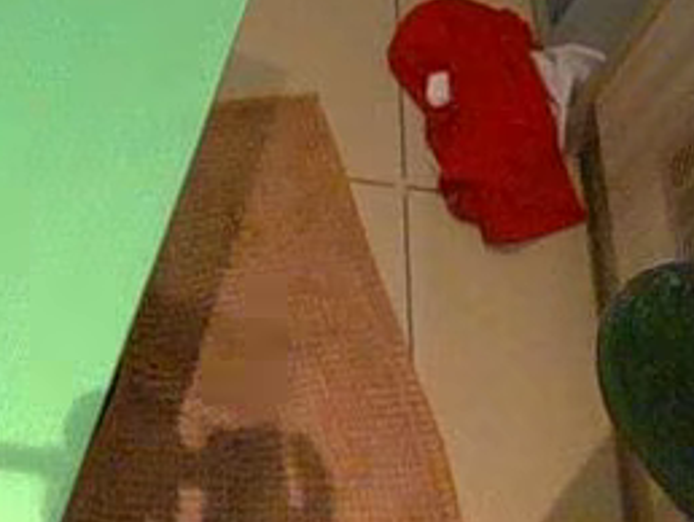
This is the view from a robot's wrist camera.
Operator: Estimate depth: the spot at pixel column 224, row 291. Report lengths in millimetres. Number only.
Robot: 905
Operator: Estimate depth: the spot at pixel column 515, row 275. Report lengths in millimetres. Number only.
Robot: 977
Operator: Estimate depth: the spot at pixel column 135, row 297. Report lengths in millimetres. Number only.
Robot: 316
